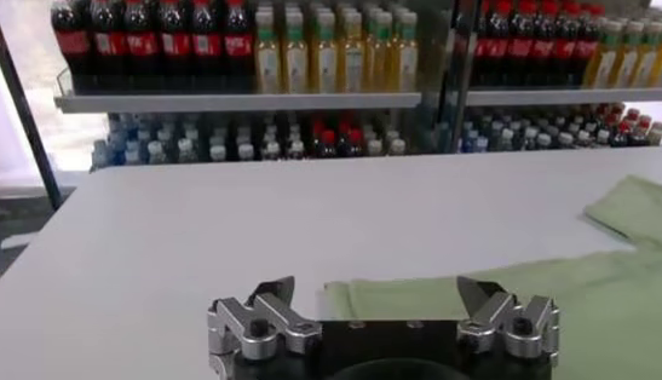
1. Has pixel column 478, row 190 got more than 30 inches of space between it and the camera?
No.
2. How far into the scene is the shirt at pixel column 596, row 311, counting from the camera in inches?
12.4
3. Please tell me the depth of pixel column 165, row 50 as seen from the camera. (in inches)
36.8
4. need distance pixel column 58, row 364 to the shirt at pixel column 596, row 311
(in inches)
15.8
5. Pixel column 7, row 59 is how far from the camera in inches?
32.1
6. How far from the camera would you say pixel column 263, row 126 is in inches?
48.0
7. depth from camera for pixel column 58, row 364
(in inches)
10.8
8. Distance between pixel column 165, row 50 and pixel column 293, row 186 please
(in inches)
25.6
